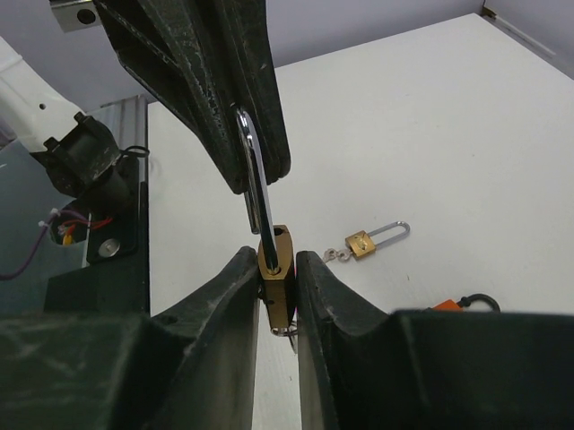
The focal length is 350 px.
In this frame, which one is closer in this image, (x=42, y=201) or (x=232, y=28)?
(x=232, y=28)

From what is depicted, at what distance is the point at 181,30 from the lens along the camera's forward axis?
8.9 centimetres

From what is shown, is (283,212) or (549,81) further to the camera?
(549,81)

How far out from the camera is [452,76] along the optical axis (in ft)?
1.997

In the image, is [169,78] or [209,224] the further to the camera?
[209,224]

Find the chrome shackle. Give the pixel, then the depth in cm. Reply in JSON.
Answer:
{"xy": [263, 215], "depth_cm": 11.0}

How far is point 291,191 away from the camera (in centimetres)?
50.2

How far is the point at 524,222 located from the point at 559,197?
6.3 centimetres

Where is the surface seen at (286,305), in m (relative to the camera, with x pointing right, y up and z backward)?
(0.001, -0.033, -0.125)

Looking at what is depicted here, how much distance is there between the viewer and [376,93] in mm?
610

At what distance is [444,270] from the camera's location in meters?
0.398

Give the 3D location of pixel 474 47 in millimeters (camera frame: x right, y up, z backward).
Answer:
(355, 307, -651)

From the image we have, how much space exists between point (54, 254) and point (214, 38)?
51.8 cm

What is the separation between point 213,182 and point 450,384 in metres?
0.525

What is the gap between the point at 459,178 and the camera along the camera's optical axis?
1.549ft

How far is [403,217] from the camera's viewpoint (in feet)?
1.472

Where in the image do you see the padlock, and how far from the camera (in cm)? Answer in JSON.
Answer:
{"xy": [274, 249], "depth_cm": 11.7}

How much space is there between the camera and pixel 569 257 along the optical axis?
0.384 metres

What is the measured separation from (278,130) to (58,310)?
0.458 metres

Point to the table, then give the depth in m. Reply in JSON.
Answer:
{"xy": [430, 116], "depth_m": 0.553}
